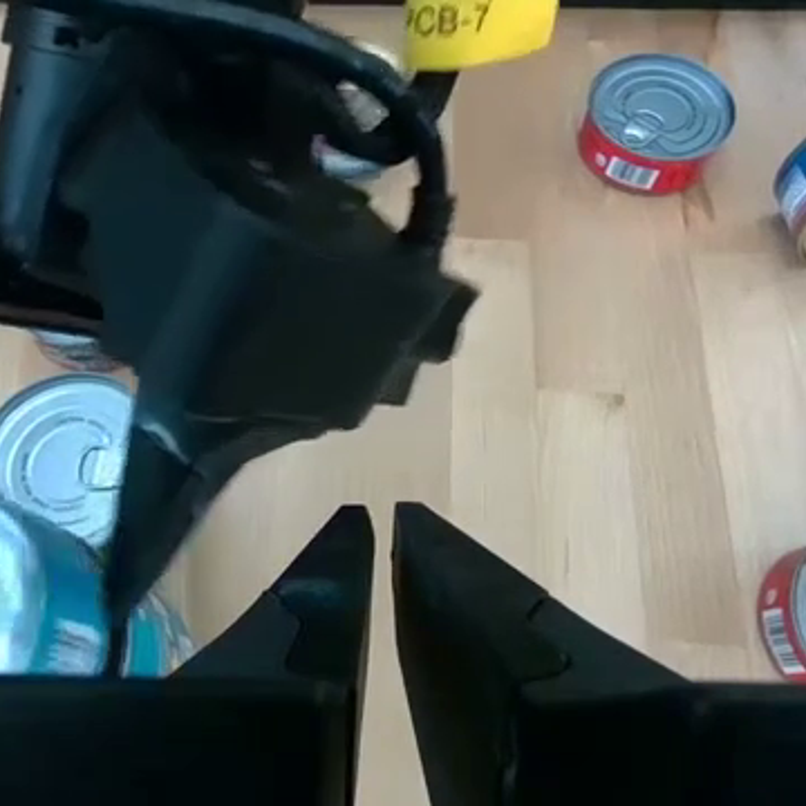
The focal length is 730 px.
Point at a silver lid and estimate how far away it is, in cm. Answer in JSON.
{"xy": [659, 101], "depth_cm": 43.7}
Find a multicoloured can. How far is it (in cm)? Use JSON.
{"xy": [19, 625], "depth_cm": 19.5}
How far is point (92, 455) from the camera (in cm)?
31.5
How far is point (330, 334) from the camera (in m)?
0.12
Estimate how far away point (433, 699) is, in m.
0.08
